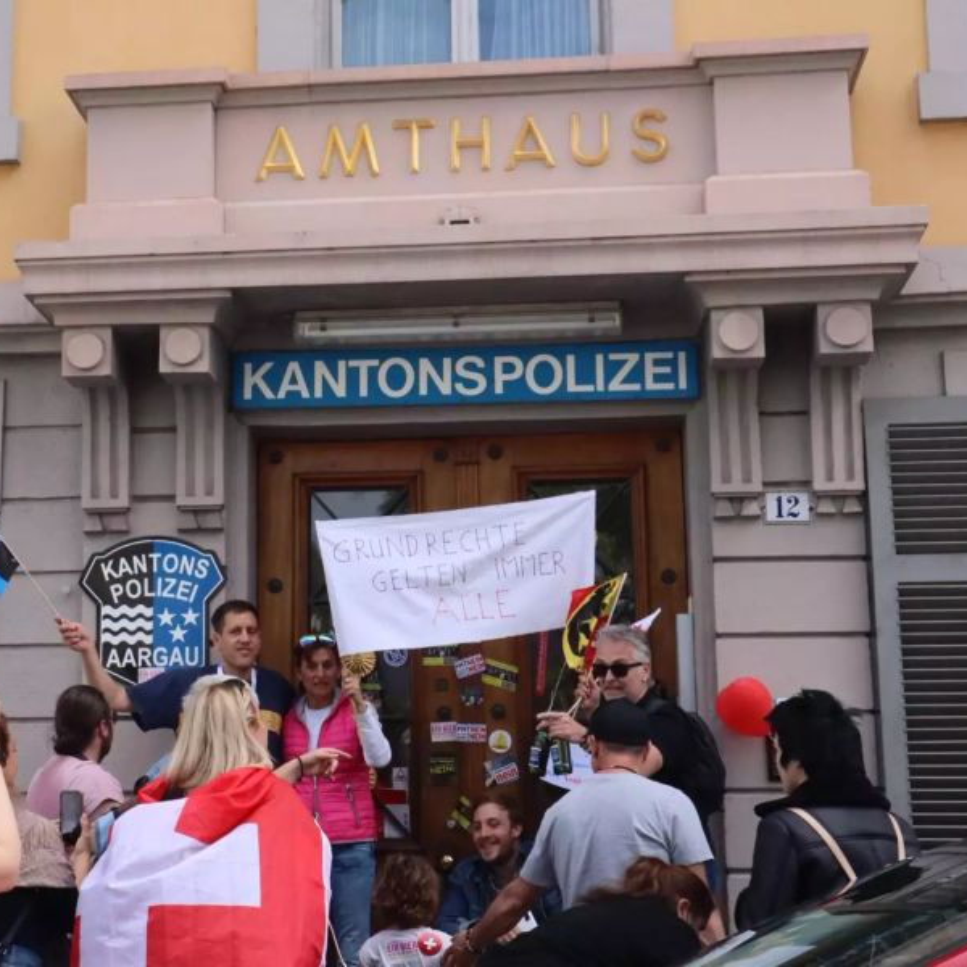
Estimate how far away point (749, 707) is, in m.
7.203
